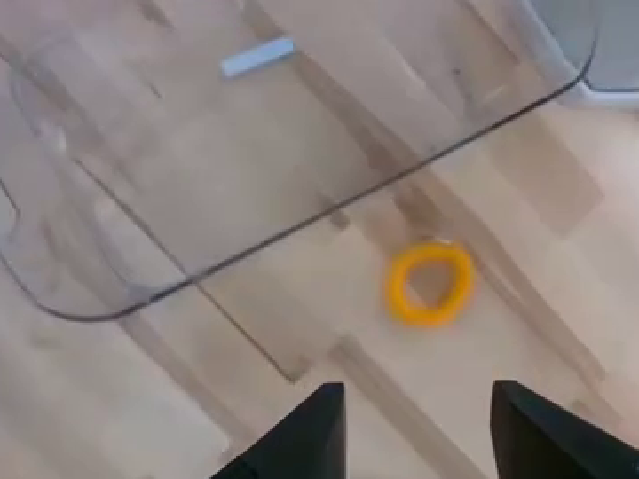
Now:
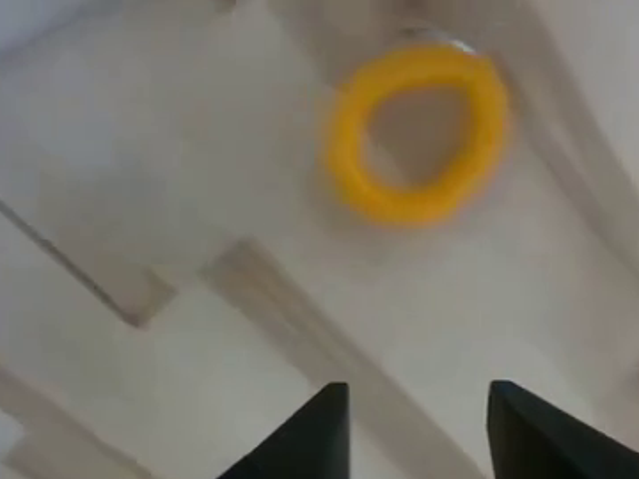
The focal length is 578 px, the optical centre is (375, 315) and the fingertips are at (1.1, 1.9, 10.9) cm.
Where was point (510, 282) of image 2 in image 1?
[486, 356]
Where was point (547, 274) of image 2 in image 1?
[507, 351]
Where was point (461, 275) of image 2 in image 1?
[459, 353]
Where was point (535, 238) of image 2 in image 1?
[497, 332]
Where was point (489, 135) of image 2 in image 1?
[465, 280]
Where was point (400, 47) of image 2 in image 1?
[420, 243]
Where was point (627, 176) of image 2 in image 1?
[543, 298]
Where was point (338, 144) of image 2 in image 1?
[392, 287]
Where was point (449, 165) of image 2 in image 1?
[448, 296]
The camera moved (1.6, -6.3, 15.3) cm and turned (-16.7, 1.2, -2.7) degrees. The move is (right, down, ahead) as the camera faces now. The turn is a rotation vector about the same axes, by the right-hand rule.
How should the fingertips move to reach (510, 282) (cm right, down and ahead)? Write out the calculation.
In image 1: (486, 356)
Lens distortion: small
Without the rotation = (486, 356) rotated by (16.7, -1.2, 2.7) degrees = (478, 191)
Disparity in y = 191 - 282 = -91 px
Pixels from centre = 191 - 315 = -124 px
Depth = (focal length * move down - pixels from centre * move ahead) / disparity = (578 * (-6.3) - (-124) * 15.3) / (-91) = (-3641.4 - (-1897.2)) / (-91) = -1744.2 / (-91) = 19.2 cm
Right of the camera = (x - centre x) * depth / focal length = (510 - 375) * 19.2 / 578 = 4.5 cm
Down from the camera = (y - centre y) * depth / focal length = (282 - 315) * 19.2 / 578 = -1.1 cm
From the fingertips = (right, down, depth) - fingertips = (4.5, -1.1, 19.2) - (1.1, 1.9, 10.9) = (3.4, -3.0, 8.3) cm
Between the fingers? no
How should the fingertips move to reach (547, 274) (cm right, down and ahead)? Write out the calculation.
In image 1: (507, 351)
Lens distortion: small
Without the rotation = (507, 351) rotated by (16.7, -1.2, 2.7) degrees = (499, 187)
Disparity in y = 187 - 274 = -87 px
Pixels from centre = 187 - 315 = -128 px
Depth = (focal length * move down - pixels from centre * move ahead) / disparity = (578 * (-6.3) - (-128) * 15.3) / (-87) = (-3641.4 - (-1958.4)) / (-87) = -1683 / (-87) = 19.3 cm
Right of the camera = (x - centre x) * depth / focal length = (547 - 375) * 19.3 / 578 = 5.7 cm
Down from the camera = (y - centre y) * depth / focal length = (274 - 315) * 19.3 / 578 = -1.4 cm
From the fingertips = (right, down, depth) - fingertips = (5.7, -1.4, 19.3) - (1.1, 1.9, 10.9) = (4.6, -3.3, 8.4) cm
Between the fingers? no
